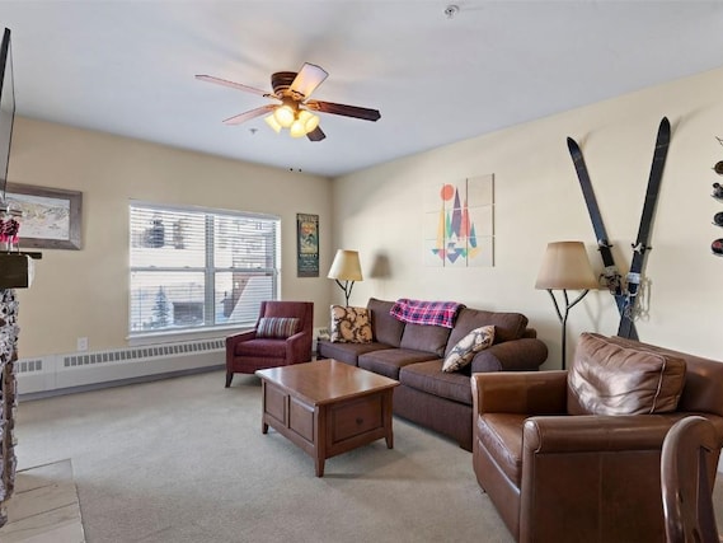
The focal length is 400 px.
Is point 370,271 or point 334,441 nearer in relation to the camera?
point 334,441

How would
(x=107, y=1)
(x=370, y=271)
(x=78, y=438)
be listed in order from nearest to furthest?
1. (x=107, y=1)
2. (x=78, y=438)
3. (x=370, y=271)

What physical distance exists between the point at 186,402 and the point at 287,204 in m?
2.80

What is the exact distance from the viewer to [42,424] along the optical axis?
3.15 metres

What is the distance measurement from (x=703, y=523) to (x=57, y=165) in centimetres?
487

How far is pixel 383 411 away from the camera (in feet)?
8.70

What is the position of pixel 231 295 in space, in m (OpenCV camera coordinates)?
(-1.62, 0.30, 5.07)

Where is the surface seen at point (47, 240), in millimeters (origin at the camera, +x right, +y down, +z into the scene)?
(-2875, -279, 3774)

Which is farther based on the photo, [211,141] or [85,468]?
[211,141]

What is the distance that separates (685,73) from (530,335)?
2.11m

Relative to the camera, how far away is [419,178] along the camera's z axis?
4538 mm

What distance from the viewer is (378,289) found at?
16.8 ft

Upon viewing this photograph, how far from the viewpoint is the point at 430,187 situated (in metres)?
4.41

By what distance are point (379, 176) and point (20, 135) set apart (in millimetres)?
3535

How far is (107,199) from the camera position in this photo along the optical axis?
13.4 feet

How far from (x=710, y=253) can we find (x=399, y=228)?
115 inches

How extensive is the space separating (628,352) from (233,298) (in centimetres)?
433

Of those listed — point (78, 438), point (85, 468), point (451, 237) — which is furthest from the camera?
point (451, 237)

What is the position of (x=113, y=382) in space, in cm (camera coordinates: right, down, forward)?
(-248, 111, 410)

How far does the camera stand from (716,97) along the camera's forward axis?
253cm

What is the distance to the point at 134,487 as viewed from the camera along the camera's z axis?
224 cm

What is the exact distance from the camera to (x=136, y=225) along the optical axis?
4351 mm

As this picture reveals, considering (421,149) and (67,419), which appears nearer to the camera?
(67,419)
